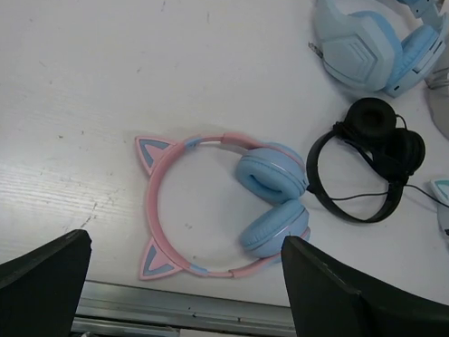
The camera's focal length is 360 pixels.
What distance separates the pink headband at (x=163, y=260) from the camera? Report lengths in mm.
441 mm
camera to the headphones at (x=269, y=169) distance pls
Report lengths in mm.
419 mm
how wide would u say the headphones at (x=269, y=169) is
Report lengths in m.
0.188 m
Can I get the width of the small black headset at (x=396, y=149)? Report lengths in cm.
15.9 cm
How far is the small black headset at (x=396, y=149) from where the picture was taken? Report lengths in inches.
19.7 in
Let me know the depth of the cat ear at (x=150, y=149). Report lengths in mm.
442 mm
